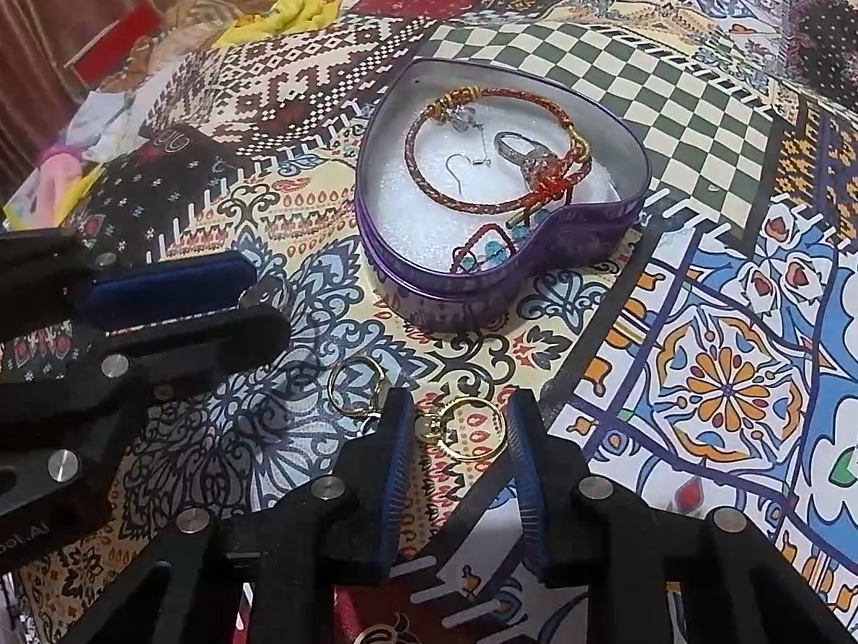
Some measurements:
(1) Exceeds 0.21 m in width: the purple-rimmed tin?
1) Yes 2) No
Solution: 2
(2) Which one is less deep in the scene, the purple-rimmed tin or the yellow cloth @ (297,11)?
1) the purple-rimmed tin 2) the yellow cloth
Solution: 1
